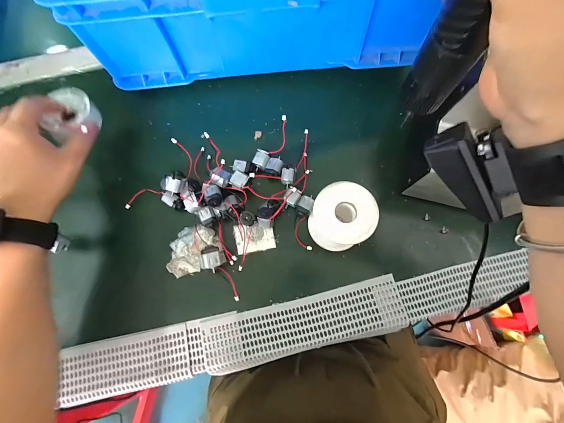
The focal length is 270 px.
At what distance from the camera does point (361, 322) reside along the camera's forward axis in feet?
0.978

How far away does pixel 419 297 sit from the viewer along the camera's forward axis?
30.6cm

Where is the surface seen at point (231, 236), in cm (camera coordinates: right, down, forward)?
(-6.1, 3.1, 32.5)

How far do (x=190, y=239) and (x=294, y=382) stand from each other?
9.12 inches

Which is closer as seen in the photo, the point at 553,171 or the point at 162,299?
the point at 553,171

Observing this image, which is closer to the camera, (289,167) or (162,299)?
(289,167)

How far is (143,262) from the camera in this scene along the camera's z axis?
0.438m

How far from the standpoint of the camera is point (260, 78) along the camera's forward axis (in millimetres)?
373

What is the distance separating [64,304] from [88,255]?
0.058 m

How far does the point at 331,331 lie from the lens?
11.72 inches

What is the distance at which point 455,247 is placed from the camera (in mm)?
321

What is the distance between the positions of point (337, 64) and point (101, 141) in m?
0.313

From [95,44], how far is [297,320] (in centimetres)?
37.6

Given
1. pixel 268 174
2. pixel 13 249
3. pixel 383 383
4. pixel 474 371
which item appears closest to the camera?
pixel 13 249

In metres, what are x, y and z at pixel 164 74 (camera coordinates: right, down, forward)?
(-0.148, -0.173, 0.340)

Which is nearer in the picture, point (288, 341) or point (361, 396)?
point (288, 341)

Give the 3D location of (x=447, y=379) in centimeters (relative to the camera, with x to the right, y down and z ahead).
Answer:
(46.3, 47.0, 75.3)

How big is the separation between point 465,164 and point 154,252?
442mm

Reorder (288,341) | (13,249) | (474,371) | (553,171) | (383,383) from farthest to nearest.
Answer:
(474,371) → (383,383) → (288,341) → (13,249) → (553,171)

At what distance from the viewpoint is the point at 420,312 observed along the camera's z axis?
0.300m

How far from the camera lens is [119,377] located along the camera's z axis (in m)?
0.287

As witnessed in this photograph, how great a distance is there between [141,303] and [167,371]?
194 millimetres

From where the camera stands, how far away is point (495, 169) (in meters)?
0.165
